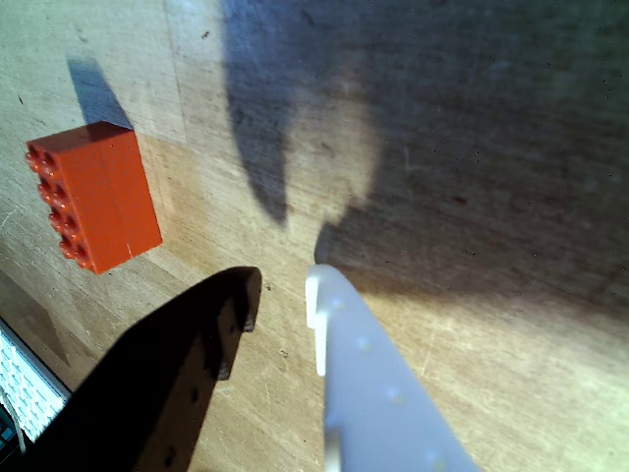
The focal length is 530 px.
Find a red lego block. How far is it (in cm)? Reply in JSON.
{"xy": [88, 166], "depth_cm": 14.2}
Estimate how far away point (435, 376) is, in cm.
11.6
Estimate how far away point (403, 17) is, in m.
0.08
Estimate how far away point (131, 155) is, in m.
0.15
